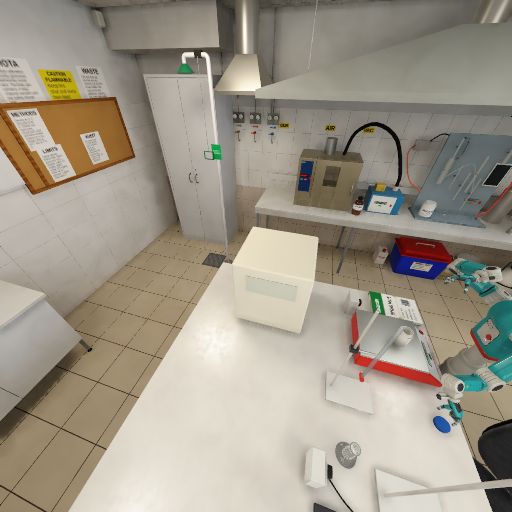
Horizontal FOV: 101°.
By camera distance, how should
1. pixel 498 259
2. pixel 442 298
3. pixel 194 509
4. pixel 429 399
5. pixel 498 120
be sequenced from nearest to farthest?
pixel 194 509 < pixel 429 399 < pixel 498 120 < pixel 442 298 < pixel 498 259

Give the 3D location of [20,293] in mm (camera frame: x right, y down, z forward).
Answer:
(-1730, 275, 1538)

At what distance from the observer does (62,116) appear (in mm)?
1967

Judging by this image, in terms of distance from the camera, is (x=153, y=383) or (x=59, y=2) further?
(x=59, y=2)

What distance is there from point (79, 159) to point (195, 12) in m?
1.781

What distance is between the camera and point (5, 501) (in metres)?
1.314

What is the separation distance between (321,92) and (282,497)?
239.7 centimetres

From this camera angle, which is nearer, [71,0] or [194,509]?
[194,509]

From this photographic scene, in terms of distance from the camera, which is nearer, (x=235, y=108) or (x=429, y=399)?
(x=429, y=399)

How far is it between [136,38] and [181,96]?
667 millimetres

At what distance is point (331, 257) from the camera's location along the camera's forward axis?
3.196 metres

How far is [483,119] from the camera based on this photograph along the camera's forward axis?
6.821 feet

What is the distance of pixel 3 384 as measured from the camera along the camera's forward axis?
1.427 metres

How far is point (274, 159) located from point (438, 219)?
6.798ft

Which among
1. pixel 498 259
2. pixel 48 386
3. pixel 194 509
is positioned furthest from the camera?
pixel 498 259

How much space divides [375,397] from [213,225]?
2.760 meters

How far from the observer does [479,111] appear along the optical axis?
2056 millimetres

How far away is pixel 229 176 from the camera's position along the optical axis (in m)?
2.925

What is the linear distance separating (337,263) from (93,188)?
3.254 m

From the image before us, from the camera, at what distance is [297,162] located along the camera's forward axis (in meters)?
2.800

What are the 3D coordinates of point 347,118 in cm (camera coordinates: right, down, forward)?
(103.6, -155.6, 237.0)

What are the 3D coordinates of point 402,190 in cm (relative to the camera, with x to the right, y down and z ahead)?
(183.7, -82.1, 262.6)

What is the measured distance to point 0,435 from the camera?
1.557 meters
